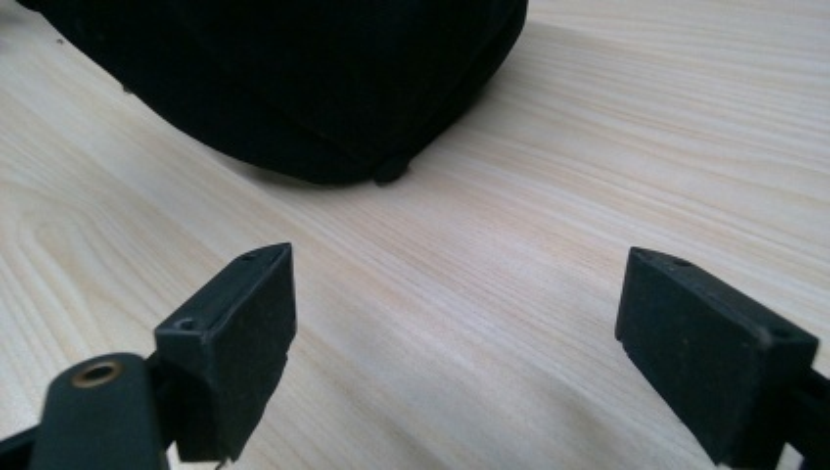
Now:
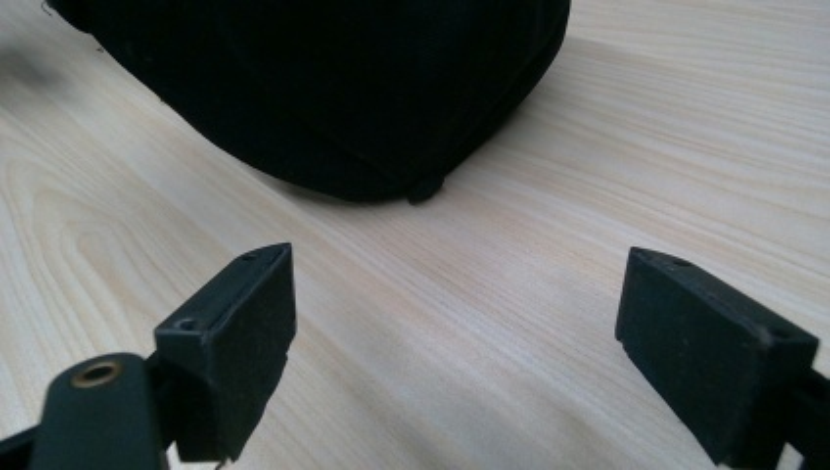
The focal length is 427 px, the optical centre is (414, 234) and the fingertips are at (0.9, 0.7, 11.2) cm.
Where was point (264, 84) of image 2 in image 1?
[221, 62]
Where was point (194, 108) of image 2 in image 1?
[152, 89]
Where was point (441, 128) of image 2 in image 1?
[403, 107]
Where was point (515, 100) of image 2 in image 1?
[478, 82]
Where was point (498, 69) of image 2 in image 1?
[457, 47]
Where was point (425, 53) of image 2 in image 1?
[382, 30]
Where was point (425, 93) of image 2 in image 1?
[385, 70]
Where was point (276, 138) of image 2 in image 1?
[236, 118]
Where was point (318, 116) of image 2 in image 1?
[277, 94]
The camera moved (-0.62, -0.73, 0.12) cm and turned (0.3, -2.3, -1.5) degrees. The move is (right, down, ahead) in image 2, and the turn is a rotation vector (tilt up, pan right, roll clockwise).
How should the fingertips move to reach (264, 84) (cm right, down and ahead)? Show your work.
Same point in image 1: (221, 62)
Lens distortion: small
Without the rotation = (221, 62) rotated by (-0.3, 2.3, 1.5) degrees = (246, 63)
Parallax in y = 63 - 84 = -21 px
Pixels from centre = 63 - 234 = -171 px
Depth = (focal length * move down - pixels from centre * move ahead) / parallax = (427 * (-0.73) - (-171) * 0.12) / (-21) = (-311.71 - (-20.52)) / (-21) = -291.19 / (-21) = 13.9 cm
Right of the camera = (x - centre x) * depth / focal length = (264 - 414) * 13.9 / 427 = -4.9 cm
Down from the camera = (y - centre y) * depth / focal length = (84 - 234) * 13.9 / 427 = -4.9 cm
From the fingertips = (right, down, depth) - fingertips = (-4.9, -4.9, 13.9) - (0.9, 0.7, 11.2) = (-5.8, -5.6, 2.7) cm
Between the fingers? no
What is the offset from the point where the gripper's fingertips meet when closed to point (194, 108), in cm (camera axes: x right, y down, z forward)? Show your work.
Same point in image 1: (152, 89)
Lens distortion: small
Without the rotation = (152, 89) rotated by (-0.3, 2.3, 1.5) degrees = (179, 88)
Parallax in y = 88 - 108 = -20 px
Pixels from centre = 88 - 234 = -146 px
Depth = (focal length * move down - pixels from centre * move ahead) / parallax = (427 * (-0.73) - (-146) * 0.12) / (-20) = (-311.71 - (-17.52)) / (-20) = -294.19 / (-20) = 14.7 cm
Right of the camera = (x - centre x) * depth / focal length = (194 - 414) * 14.7 / 427 = -7.6 cm
Down from the camera = (y - centre y) * depth / focal length = (108 - 234) * 14.7 / 427 = -4.3 cm
From the fingertips = (right, down, depth) - fingertips = (-7.6, -4.3, 14.7) - (0.9, 0.7, 11.2) = (-8.5, -5.0, 3.5) cm
Between the fingers? no
